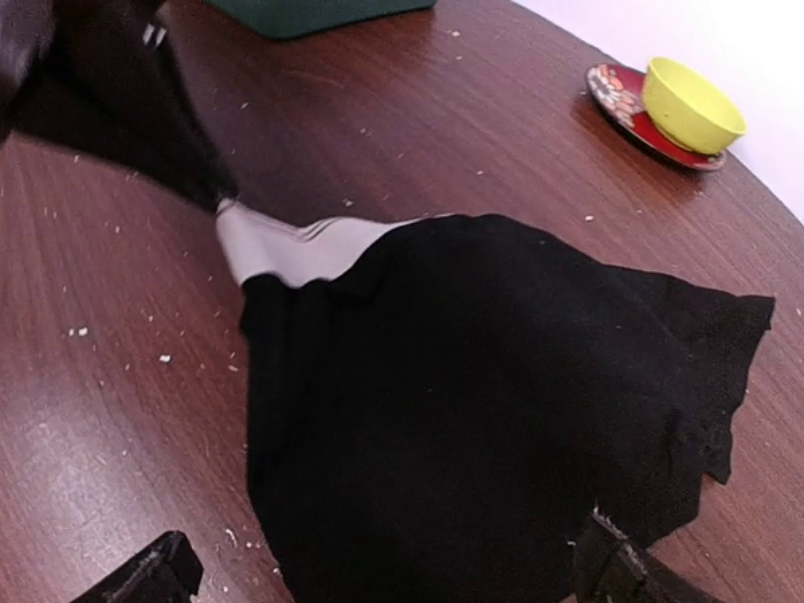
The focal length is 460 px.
The axial distance from the jaws to the green tray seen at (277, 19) is 331 mm.
The black fabric seen at (486, 383) is located 118 mm from the end effector's fingertips.
Pointing the fingers straight at the green tray calls for a shift of 90 mm to the left and 190 mm up.
